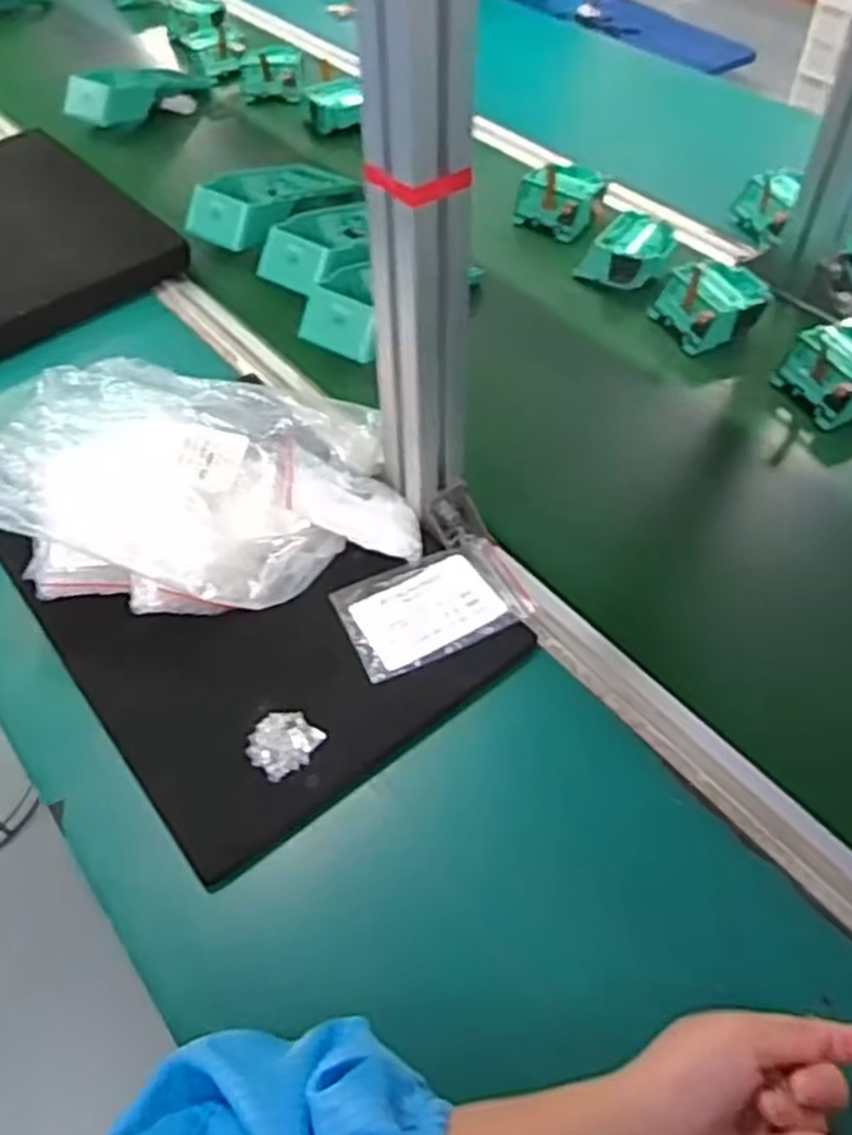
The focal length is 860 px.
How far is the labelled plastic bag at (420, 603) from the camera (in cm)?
57.2
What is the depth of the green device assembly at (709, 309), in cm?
75.6
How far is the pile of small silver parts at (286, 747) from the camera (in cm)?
51.6
